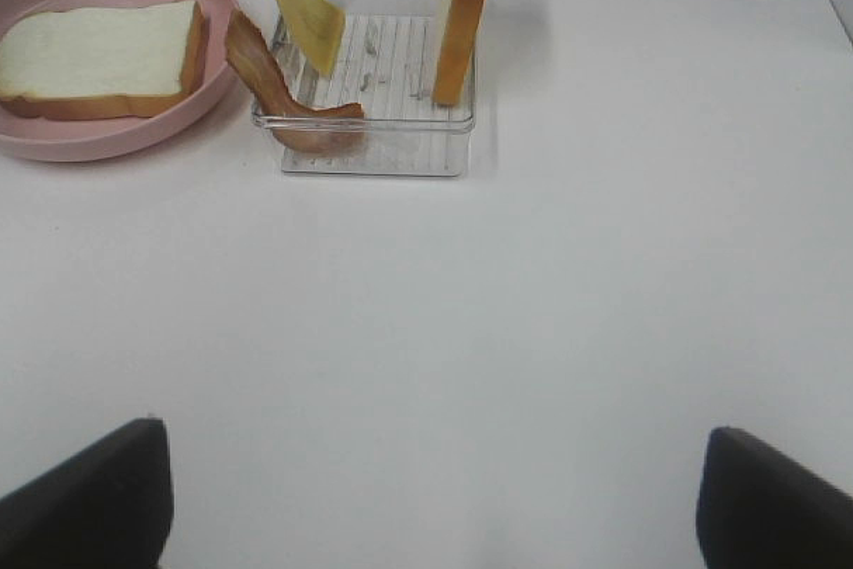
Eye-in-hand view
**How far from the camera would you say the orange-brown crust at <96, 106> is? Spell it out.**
Eighteen inches.

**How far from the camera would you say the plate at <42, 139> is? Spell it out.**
Seventeen inches.

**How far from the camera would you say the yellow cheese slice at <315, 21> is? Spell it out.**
Twenty inches.

